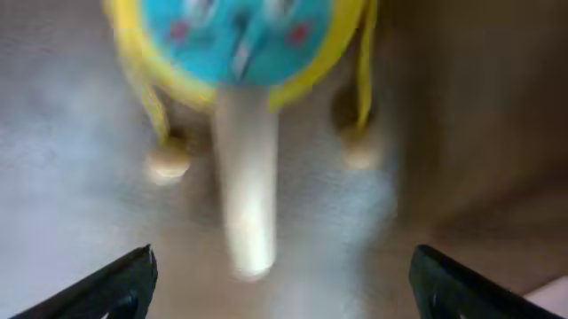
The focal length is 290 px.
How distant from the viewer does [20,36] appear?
0.252ft

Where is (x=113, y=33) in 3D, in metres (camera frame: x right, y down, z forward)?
(-0.045, -0.033, 0.074)

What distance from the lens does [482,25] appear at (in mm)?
65

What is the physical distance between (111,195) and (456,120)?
0.120 metres

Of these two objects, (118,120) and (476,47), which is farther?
(118,120)

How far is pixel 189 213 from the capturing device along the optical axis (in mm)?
111

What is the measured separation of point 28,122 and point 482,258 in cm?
16.8

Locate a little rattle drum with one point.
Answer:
[248,35]

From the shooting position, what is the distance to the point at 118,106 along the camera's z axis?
0.087 meters

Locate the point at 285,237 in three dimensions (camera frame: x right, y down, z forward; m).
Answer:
(0.000, 0.031, 0.114)

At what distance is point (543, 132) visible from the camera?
0.078m

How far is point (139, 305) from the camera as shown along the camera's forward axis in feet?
0.279

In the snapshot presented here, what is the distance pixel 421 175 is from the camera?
0.297 ft

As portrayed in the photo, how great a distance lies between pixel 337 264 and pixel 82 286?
8.9 centimetres

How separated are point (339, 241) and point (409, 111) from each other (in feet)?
0.189

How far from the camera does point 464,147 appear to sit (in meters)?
0.084

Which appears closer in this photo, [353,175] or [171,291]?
[353,175]

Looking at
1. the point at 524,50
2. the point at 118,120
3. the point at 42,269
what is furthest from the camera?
the point at 42,269
